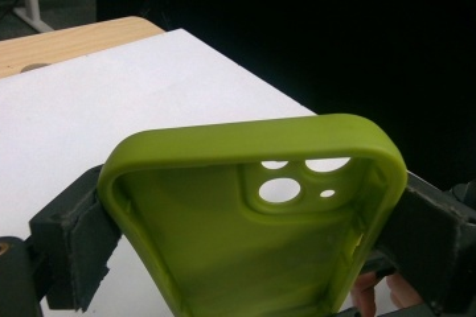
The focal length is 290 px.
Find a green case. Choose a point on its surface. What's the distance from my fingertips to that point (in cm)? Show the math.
Where the fingertips would meet: at (242, 177), depth ≈ 11.4 cm
Green case: at (247, 254), depth ≈ 10.1 cm
Ahead = object depth - fingertip depth = 10.1 - 11.4 = -1.3 cm
Right of the fingertips ≈ 0.1 cm
Down from the fingertips ≈ 2.6 cm
Distance = √(ahead² + right² + down²) = √((-1.3)² + 0.1² + 2.6²) = 2.9 cm
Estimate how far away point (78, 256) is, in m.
0.07
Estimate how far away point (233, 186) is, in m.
0.08
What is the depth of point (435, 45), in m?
0.61
